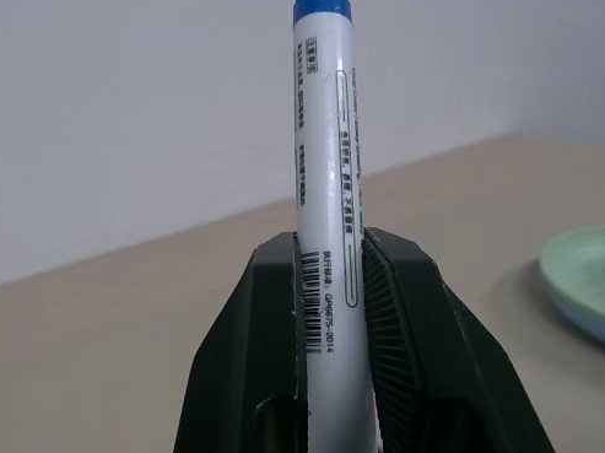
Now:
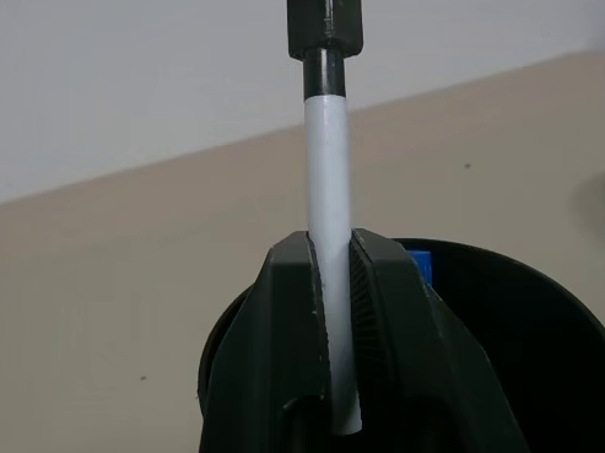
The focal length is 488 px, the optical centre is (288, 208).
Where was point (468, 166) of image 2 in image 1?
hidden
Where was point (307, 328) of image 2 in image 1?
on the gripper
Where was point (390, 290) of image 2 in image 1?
on the gripper
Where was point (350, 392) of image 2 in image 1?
on the gripper
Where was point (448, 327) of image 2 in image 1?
on the gripper
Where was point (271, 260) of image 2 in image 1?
on the gripper
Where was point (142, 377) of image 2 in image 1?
out of view
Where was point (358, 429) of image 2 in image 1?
on the gripper
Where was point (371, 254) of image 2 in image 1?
on the gripper
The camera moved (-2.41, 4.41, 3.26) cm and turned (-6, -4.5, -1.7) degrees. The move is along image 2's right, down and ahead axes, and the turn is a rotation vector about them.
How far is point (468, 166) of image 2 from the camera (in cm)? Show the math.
Match in image 1: hidden, so can't triangulate
Depth by eye: about 42.9 cm
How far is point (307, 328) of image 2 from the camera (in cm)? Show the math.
Match in image 1: it moves with the camera, so can't triangulate
Depth by eye: about 6.3 cm
